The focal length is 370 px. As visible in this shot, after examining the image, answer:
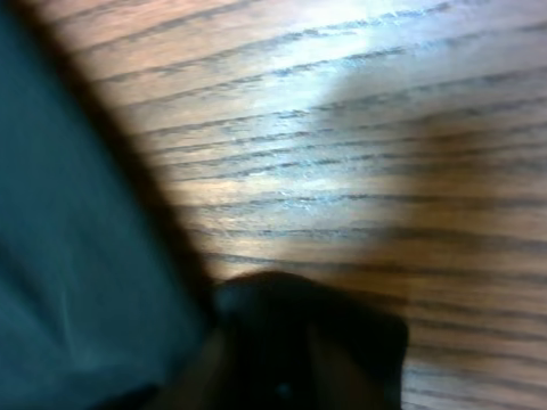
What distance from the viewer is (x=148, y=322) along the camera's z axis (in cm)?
11.3

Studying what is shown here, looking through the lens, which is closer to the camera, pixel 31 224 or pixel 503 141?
pixel 503 141

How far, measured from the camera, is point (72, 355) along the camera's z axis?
12.3cm

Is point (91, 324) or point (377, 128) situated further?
point (91, 324)

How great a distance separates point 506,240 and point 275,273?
57mm

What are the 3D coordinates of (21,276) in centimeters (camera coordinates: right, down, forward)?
(-8.5, 2.4, 12.3)

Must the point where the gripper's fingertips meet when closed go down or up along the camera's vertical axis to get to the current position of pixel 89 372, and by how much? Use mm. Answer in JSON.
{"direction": "down", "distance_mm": 23}

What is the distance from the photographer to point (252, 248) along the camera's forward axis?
0.102 metres

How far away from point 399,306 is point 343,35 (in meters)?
0.067

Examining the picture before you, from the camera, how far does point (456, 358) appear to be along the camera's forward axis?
93mm

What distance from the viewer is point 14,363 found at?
0.443 feet

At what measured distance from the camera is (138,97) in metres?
0.101

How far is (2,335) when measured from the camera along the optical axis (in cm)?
13.3

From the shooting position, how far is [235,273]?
10.4cm

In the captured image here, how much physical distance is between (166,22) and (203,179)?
0.042m

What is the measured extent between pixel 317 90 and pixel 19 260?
0.111m

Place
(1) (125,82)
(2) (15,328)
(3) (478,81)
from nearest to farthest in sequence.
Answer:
(3) (478,81) < (1) (125,82) < (2) (15,328)

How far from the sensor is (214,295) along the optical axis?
0.348ft

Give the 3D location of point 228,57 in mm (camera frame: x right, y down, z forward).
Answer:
(-11, -37, 92)

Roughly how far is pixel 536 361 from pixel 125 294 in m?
0.111

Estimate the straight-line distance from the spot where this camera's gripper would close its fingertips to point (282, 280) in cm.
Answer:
1.5

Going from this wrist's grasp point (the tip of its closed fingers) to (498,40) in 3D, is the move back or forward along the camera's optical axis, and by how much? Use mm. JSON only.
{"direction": "back", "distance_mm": 18}

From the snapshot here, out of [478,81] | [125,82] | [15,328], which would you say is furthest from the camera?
[15,328]

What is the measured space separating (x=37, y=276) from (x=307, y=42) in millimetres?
111

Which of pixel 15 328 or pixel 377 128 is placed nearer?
pixel 377 128

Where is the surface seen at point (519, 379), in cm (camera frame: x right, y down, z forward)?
(6.0, 4.3, 9.0)

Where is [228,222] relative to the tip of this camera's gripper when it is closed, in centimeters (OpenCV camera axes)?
(-1.2, -3.0, 0.7)
